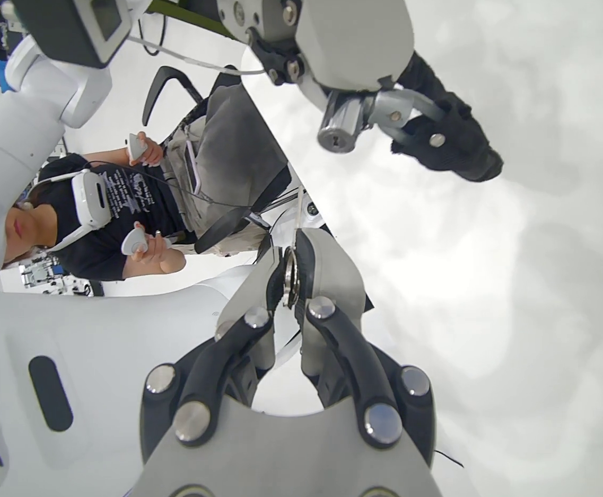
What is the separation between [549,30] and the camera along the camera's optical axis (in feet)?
0.768

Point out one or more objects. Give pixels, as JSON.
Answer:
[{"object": "black sleeved cable", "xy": [446, 142]}]

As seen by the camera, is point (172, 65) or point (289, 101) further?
point (172, 65)

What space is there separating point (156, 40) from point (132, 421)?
99.16 inches

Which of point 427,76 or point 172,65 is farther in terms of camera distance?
point 172,65

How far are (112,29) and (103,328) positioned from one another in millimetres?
308

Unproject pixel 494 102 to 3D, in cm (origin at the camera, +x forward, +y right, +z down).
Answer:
(28.4, 22.8, -17.3)

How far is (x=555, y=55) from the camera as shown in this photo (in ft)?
0.778

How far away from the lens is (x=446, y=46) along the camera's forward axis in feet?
0.984

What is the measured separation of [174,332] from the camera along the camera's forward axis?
0.353 meters

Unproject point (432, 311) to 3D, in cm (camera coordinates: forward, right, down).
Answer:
(38.9, 20.1, 9.9)

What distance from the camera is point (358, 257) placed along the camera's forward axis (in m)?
0.457

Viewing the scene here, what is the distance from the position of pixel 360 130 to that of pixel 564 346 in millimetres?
385

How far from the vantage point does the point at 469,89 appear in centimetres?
29.7

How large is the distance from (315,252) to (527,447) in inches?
19.32

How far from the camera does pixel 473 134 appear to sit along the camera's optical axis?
12.9 cm

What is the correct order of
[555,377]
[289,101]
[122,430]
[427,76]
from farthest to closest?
1. [289,101]
2. [555,377]
3. [122,430]
4. [427,76]

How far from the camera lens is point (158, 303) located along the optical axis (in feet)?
1.234
